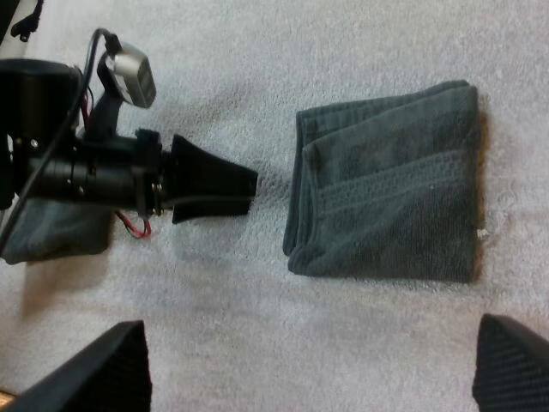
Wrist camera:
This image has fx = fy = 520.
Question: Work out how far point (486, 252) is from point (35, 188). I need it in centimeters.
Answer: around 31.5 cm

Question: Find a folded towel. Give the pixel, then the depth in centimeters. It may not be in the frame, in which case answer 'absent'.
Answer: (390, 184), 40.4 cm

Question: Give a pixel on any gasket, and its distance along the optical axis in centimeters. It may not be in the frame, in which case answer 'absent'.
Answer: absent

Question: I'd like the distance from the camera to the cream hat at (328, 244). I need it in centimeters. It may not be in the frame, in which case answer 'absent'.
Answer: absent

